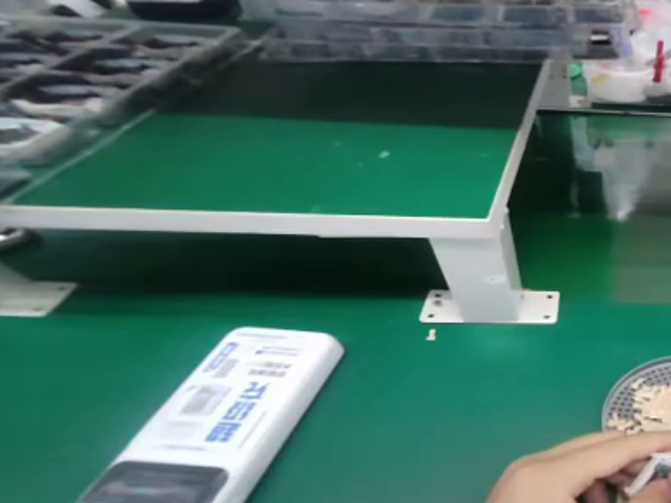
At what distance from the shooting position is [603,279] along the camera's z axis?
1.399 feet

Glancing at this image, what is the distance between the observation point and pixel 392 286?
1.561 feet

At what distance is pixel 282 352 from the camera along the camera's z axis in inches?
16.43

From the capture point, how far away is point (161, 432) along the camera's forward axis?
403 mm

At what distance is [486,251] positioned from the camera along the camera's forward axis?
1.099 ft

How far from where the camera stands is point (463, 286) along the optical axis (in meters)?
0.37

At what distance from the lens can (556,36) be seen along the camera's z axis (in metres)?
0.43

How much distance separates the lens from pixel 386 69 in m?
0.53
